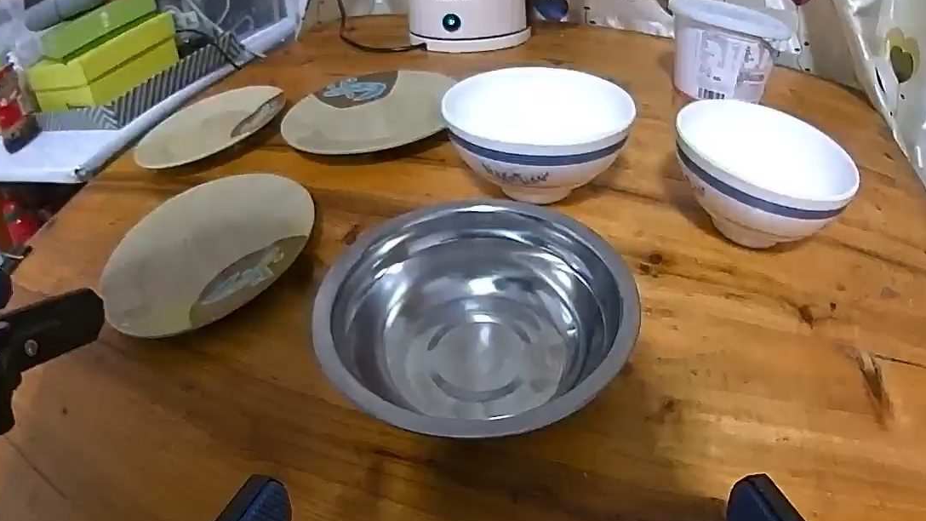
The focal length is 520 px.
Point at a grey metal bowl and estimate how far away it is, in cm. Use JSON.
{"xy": [470, 317], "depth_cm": 24.8}
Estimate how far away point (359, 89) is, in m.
0.41
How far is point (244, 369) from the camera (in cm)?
23.1
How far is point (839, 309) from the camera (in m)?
0.25
